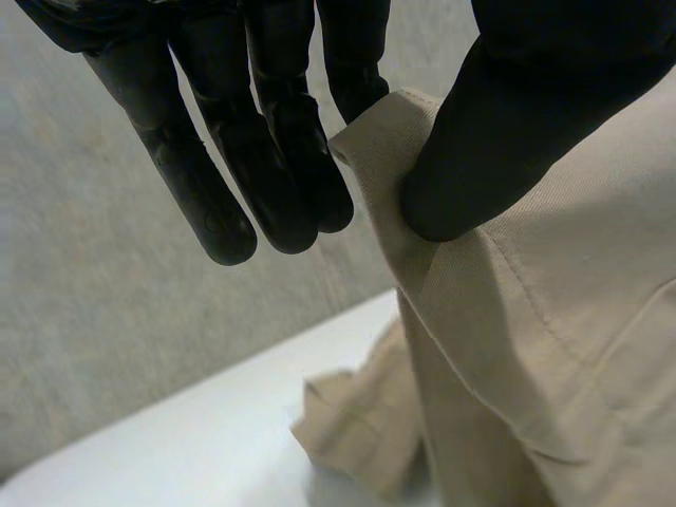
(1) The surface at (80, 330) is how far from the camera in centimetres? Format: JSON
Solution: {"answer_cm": 62}
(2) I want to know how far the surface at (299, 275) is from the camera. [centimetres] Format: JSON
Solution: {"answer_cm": 72}
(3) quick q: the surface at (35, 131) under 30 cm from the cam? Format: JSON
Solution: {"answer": false}
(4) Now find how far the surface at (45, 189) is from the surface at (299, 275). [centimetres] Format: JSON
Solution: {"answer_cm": 40}
